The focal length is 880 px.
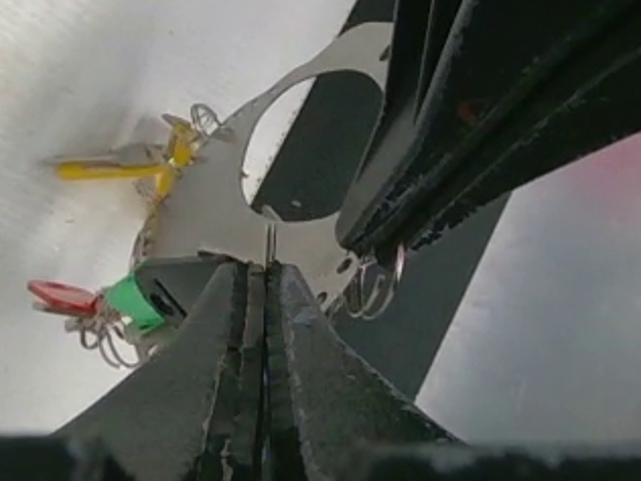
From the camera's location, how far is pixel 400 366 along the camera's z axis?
46.0cm

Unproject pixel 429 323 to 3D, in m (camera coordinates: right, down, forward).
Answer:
(0.055, 0.042, 0.466)

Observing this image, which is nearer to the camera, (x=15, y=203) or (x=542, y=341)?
(x=15, y=203)

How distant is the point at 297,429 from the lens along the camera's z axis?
3.18 inches

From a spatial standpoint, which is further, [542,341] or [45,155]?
[542,341]

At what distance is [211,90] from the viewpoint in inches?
16.04

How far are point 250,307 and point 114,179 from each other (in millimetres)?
286

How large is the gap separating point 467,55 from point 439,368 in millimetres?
344

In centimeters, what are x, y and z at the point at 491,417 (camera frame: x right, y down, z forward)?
(9.1, 9.4, 48.6)

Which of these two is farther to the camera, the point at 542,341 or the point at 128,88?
the point at 542,341

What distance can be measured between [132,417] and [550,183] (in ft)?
1.45

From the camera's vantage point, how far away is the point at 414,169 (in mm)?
164

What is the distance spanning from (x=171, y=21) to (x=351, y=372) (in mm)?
329

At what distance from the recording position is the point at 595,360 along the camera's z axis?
516mm

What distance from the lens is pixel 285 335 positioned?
10.9cm

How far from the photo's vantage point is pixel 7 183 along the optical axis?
0.37 m

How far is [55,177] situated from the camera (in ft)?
1.25

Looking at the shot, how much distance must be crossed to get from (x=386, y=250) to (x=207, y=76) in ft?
0.81

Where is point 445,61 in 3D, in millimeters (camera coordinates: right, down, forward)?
(21, -30, 148)

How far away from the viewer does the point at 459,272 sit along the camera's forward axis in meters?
0.47
